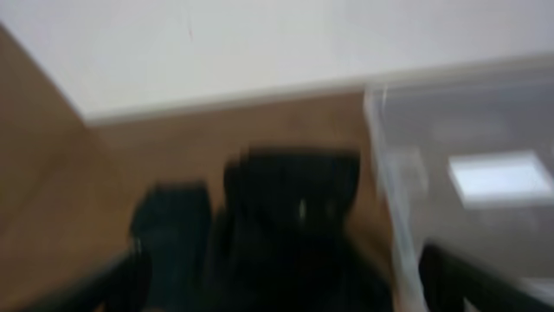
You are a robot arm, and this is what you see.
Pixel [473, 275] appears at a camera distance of 70 mm.
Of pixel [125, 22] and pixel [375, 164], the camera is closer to pixel [375, 164].
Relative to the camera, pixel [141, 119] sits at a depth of 670 mm.
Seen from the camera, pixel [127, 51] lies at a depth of 574 mm.
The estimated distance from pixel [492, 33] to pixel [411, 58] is 152 mm.
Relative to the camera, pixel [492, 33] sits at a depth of 551 mm.
